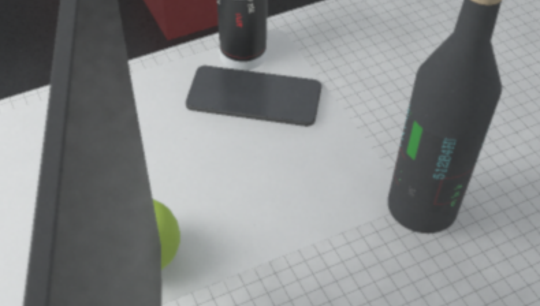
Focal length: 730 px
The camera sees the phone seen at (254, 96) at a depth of 35.2 in.
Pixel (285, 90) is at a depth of 35.5 in.
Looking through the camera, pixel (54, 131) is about 10.1 in away.
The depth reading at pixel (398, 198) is 30.1 in.
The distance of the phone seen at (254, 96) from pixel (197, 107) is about 2.8 in.
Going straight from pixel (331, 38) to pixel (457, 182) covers 13.2 in.
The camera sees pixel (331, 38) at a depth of 38.6 in.
